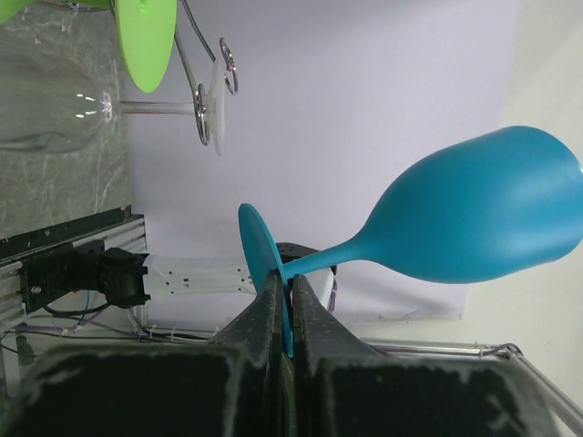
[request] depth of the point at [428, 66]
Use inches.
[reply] Approx. 31.1 in
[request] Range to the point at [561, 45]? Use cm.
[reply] Approx. 79.2 cm
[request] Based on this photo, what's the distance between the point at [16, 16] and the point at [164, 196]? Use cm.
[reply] Approx. 44.6 cm
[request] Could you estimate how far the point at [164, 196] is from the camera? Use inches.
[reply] Approx. 34.2 in
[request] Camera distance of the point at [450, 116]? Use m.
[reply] Approx. 0.811 m
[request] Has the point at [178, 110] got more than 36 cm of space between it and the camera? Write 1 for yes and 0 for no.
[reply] 1
